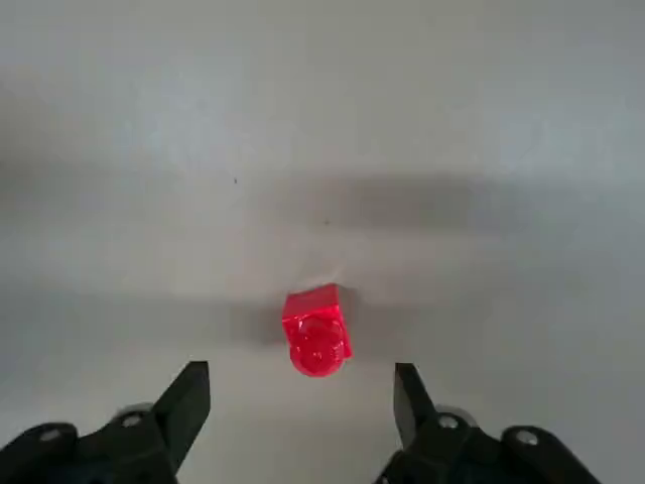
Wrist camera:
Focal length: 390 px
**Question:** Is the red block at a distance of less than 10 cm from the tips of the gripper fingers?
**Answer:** Yep

